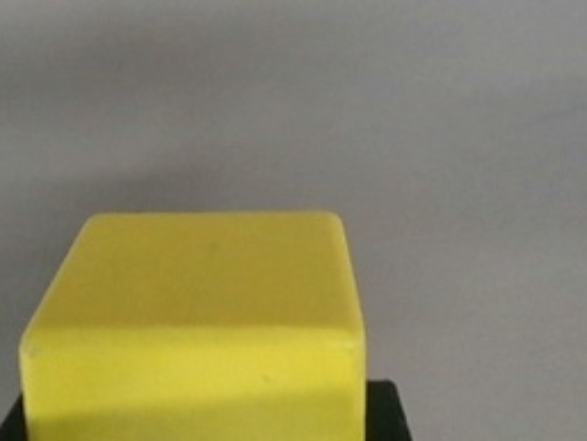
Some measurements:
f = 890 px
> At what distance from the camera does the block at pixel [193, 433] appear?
13.1 cm.
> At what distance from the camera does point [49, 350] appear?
12.8 cm.
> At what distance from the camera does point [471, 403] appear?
31.3 cm.
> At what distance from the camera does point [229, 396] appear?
12.9 cm.
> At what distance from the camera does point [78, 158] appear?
28.4 cm.
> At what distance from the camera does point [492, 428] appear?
31.7 cm.
